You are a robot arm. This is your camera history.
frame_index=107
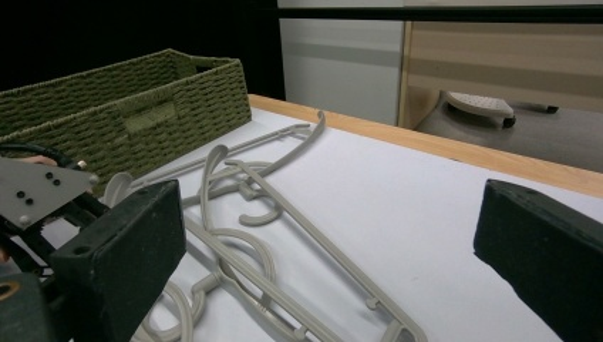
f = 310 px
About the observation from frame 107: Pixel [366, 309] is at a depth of 26 centimetres.
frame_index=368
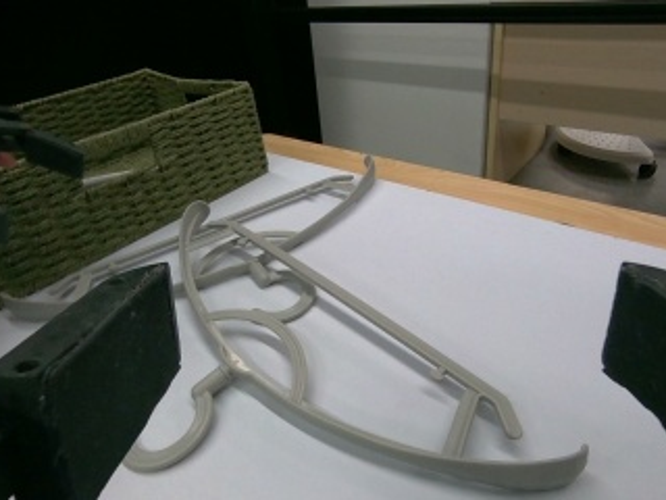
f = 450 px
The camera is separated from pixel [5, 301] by 41 centimetres.
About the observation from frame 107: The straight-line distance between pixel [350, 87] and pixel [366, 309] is 155 centimetres.
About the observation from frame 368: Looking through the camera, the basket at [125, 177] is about 48 centimetres away.
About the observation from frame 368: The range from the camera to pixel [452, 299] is 36 centimetres.
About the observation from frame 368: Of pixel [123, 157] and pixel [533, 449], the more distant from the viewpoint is pixel [123, 157].
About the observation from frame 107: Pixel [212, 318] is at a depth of 27 centimetres.
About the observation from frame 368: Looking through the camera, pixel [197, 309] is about 38 centimetres away.
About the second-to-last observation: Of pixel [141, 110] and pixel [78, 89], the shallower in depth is pixel [141, 110].
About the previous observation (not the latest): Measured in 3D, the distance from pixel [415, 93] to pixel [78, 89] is 151 centimetres.
